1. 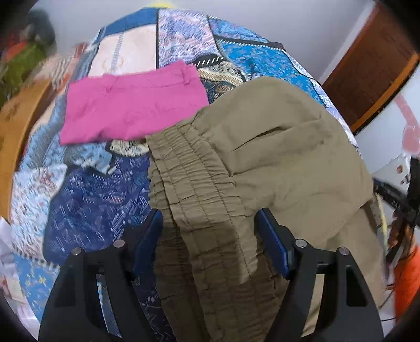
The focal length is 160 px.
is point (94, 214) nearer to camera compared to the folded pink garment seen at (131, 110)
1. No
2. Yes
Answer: 2
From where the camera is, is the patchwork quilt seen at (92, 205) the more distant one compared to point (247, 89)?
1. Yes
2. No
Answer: 2
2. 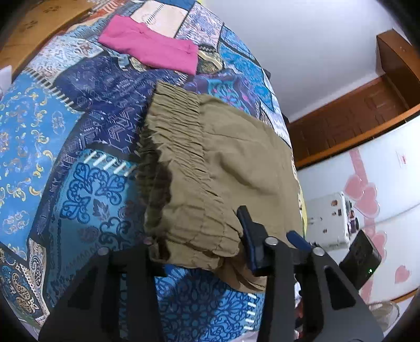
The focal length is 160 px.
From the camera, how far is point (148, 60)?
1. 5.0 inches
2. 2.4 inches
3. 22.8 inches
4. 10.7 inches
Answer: 4
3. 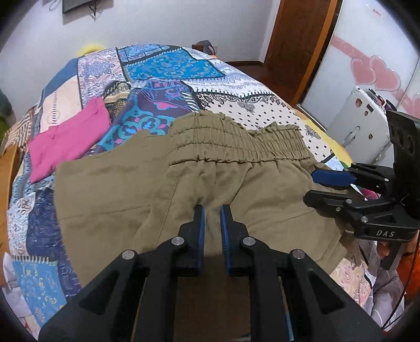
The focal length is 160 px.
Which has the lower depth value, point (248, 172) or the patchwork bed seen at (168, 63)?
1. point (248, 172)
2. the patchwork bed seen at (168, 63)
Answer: 1
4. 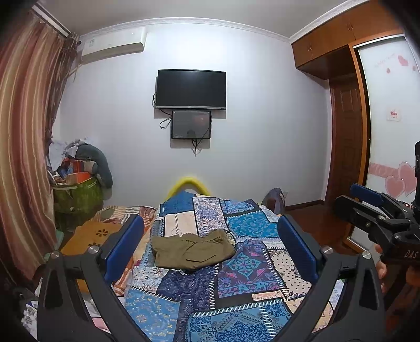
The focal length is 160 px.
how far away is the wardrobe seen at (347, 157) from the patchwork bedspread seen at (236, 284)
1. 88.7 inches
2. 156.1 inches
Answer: 1
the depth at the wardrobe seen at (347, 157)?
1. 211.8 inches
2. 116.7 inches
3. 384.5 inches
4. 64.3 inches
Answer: 4
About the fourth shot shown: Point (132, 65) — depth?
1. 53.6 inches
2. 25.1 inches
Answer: 1
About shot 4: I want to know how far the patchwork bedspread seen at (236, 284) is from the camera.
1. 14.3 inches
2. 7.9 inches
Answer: 1
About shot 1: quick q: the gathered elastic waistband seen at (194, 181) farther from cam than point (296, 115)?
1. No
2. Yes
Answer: 1
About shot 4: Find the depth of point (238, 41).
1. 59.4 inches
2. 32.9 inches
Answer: 1
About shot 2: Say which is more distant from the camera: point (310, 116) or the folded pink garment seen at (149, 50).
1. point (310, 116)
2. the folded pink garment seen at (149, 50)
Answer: 1
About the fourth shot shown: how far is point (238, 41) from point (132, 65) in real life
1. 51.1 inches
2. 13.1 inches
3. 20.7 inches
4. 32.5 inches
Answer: 1
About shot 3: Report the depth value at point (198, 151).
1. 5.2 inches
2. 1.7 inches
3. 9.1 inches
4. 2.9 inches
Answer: 1
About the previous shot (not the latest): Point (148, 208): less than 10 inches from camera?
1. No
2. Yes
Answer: 2
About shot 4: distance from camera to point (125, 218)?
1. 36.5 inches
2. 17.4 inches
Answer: 1
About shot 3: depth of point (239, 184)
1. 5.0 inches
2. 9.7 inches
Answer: 1
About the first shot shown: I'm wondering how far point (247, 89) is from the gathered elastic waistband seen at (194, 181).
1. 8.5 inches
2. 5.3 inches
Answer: 2
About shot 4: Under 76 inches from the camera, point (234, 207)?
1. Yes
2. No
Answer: 1
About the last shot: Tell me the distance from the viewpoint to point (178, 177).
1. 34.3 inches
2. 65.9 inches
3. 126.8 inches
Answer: 2
